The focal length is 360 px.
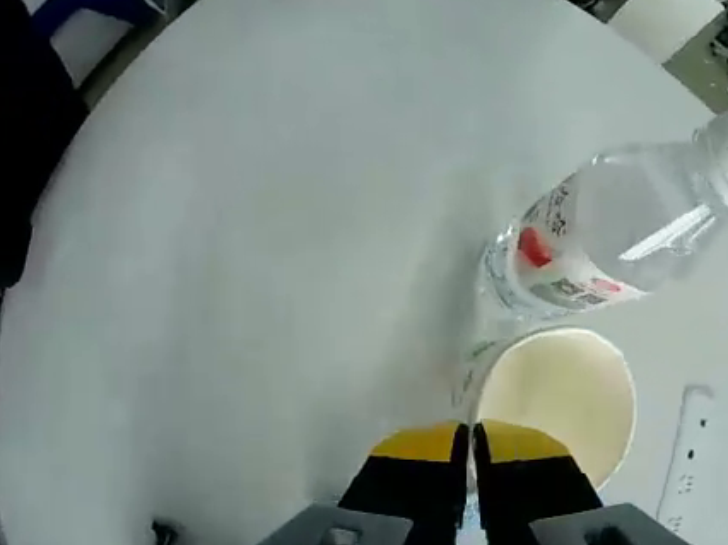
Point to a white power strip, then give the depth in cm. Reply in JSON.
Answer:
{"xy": [686, 460], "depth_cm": 19.9}

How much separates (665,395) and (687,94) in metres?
0.461

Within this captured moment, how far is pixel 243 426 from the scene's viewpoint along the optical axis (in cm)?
19.2

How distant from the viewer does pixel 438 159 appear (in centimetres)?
24.5

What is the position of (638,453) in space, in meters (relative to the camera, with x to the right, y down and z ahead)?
(0.205, 0.151, 0.201)

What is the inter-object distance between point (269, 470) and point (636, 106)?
19.27 inches

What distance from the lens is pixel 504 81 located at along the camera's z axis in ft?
0.900

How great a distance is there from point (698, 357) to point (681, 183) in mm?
276

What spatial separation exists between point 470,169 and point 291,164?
0.127 meters

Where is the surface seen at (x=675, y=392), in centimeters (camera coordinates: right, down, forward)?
(26.0, 11.1, 21.6)

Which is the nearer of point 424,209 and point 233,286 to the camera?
point 233,286

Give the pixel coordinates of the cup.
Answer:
[556, 381]

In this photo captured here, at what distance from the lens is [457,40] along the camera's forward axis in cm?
28.2

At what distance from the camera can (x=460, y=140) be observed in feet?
0.824

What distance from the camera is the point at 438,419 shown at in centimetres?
20.2

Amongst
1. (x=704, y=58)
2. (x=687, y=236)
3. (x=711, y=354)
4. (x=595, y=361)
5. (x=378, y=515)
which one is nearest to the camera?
(x=378, y=515)

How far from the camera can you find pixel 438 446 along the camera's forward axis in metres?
0.094

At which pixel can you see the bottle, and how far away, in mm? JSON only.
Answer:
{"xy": [629, 226], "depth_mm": 101}

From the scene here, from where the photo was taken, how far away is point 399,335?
21.3cm

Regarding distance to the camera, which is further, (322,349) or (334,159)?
(334,159)
